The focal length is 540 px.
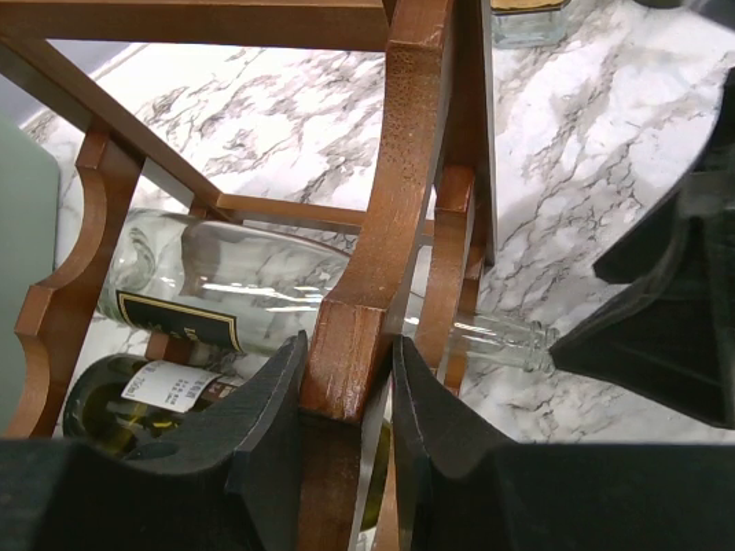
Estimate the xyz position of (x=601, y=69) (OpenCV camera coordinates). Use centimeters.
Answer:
(17.8, -15.7, 40.6)

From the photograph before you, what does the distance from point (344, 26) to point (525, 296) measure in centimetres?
25.1

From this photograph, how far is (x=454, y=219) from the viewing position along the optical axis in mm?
243

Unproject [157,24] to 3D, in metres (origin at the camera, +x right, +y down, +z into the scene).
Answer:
(-0.076, -0.091, 0.195)

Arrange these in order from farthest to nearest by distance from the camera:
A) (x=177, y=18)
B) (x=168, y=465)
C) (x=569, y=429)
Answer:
(x=569, y=429), (x=177, y=18), (x=168, y=465)

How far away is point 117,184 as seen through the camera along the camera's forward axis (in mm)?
315

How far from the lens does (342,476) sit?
125 mm

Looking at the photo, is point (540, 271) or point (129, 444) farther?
point (540, 271)

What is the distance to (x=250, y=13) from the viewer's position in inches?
6.97

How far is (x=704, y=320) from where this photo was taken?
188 mm

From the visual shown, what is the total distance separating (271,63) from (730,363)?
428 mm

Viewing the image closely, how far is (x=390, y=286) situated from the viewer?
129 millimetres

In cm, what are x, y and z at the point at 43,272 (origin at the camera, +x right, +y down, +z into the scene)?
(-27.2, -0.2, 45.3)

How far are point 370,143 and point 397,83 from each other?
29.4cm

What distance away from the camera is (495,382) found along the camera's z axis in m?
0.361

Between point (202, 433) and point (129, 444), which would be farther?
point (129, 444)

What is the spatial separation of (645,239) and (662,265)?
91 millimetres

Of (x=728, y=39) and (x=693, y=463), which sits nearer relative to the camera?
(x=693, y=463)

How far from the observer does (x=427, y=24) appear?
0.141 metres

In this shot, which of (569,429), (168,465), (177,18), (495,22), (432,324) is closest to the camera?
(168,465)

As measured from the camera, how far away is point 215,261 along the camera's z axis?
351 mm

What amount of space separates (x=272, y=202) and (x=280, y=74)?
0.151 meters

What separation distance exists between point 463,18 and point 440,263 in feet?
0.390
